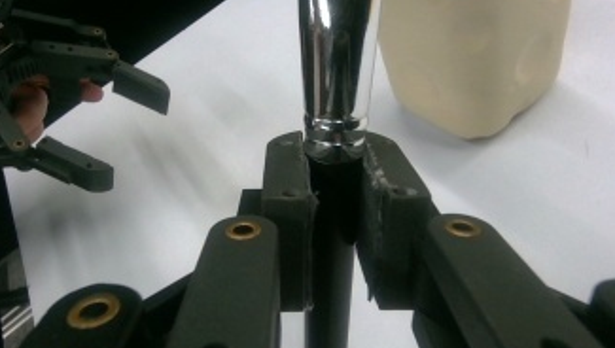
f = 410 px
**Question:** what depth is the black handle at (332, 273) at
**Answer:** Approximately 4.1 inches.

**Question:** Camera-to-cup at (475, 38) range?
**Answer:** Approximately 7.5 inches.

**Question:** So how far away from us is point (373, 316) in this picture?
**Answer:** Approximately 8.2 inches.

**Question:** depth of point (131, 67)
**Answer:** Approximately 10.6 inches.

**Question:** What is the true 3D distance from point (265, 34) to the black handle at (332, 273)?
**Answer:** Approximately 14.0 inches.

**Question:** Which is the more distant of point (288, 282) and point (265, 34)?
**Answer:** Point (265, 34).

**Question:** Is point (474, 169) nearer the camera than point (487, 258), or is it the reverse?
**Answer:** Point (487, 258).

